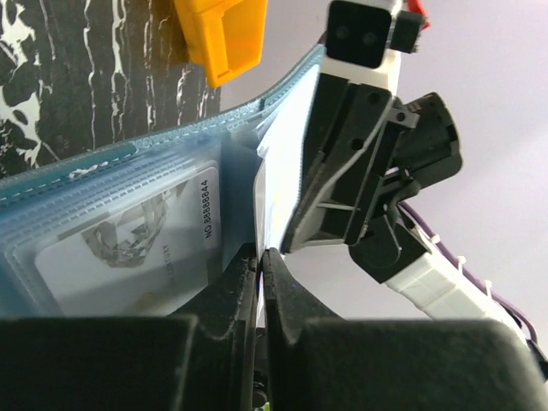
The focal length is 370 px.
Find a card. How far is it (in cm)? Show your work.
Pixel: (126, 265)
Edge pixels: (50, 291), (220, 229)
Span in the image = sqrt((220 - 50)^2 + (291 - 229)^2) = 181 px
True span ≈ 5.5 cm
Distance = focal length * true span / span in the image = 370 * 5.5 / 181 = 11.2 cm
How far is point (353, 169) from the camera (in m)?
0.239
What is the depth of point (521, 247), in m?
0.682
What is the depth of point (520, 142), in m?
0.637
